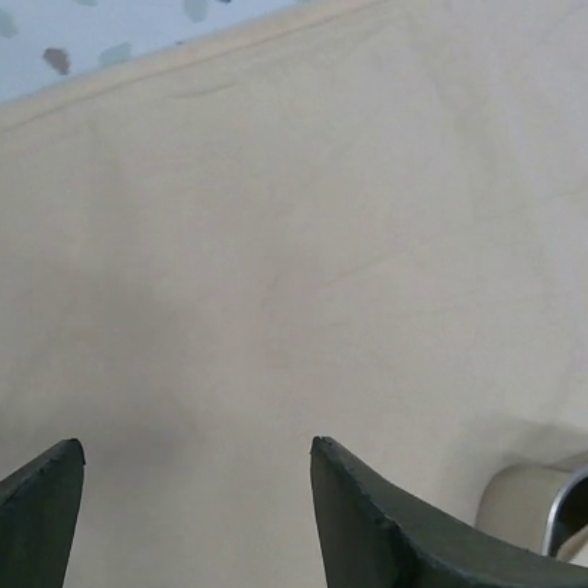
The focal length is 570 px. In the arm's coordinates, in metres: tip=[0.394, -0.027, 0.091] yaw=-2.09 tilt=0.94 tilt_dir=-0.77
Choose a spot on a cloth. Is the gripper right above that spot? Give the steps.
Cloth: at (376, 224)
Going straight down, the gripper lands at: (140, 426)
Offset right in the image ~ 0.109 m
Offset up in the image ~ 0.091 m
Image right, in the arm's axes = (cos(yaw), sin(yaw)) = (cos(-2.09), sin(-2.09)) = (-0.496, -0.868)
Image up, in the arm's axes = (-sin(yaw), cos(yaw)) = (0.868, -0.496)
Move = offset right * image right + offset up * image up = 0.109 * (-0.496, -0.868) + 0.091 * (0.868, -0.496) = (0.025, -0.140) m
Goal = tip + move = (0.394, -0.027) + (0.025, -0.140) = (0.419, -0.167) m
Length of the move = sqrt(0.025**2 + (-0.140)**2) = 0.142 m
Lined up (within 0.02 m)? 0.142 >= 0.02, so no
